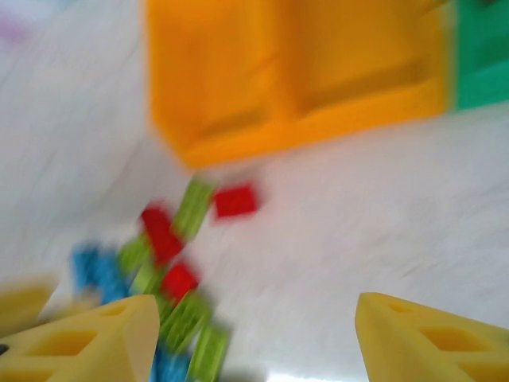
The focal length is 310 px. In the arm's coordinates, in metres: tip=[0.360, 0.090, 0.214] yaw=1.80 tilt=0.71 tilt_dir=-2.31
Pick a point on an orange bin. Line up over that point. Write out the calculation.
Orange bin: at (253, 77)
Where the gripper would land: (356, 252)
Gap right in the picture ~ -0.059 m
Gap up in the picture ~ 0.139 m
Picture right, in the arm's axes = (cos(yaw), sin(yaw)) = (cos(1.80), sin(1.80)) = (-0.227, 0.974)
Picture up, in the arm's axes = (-sin(yaw), cos(yaw)) = (-0.974, -0.227)
Move = gap right * picture right + gap up * picture up = -0.059 * (-0.227, 0.974) + 0.139 * (-0.974, -0.227) = (-0.122, -0.089) m
New position = tip + move = (0.360, 0.090) + (-0.122, -0.089) = (0.238, 0.001) m
Length of the move = sqrt((-0.122)**2 + (-0.089)**2) = 0.151 m
Lined up already (within 0.02 m)? 0.151 >= 0.02, so no
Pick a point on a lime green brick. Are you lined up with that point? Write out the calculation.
Lime green brick: at (205, 365)
Where the gripper would land: (356, 252)
Gap right in the picture ~ -0.158 m
Gap up in the picture ~ -0.123 m
Picture right, in the arm's axes = (cos(yaw), sin(yaw)) = (cos(1.80), sin(1.80)) = (-0.227, 0.974)
Picture up, in the arm's axes = (-sin(yaw), cos(yaw)) = (-0.974, -0.227)
Move = gap right * picture right + gap up * picture up = -0.158 * (-0.227, 0.974) + (-0.123) * (-0.974, -0.227) = (0.156, -0.126) m
New position = tip + move = (0.360, 0.090) + (0.156, -0.126) = (0.516, -0.036) m
Length of the move = sqrt(0.156**2 + (-0.126)**2) = 0.201 m
Lined up (within 0.02 m)? 0.201 >= 0.02, so no
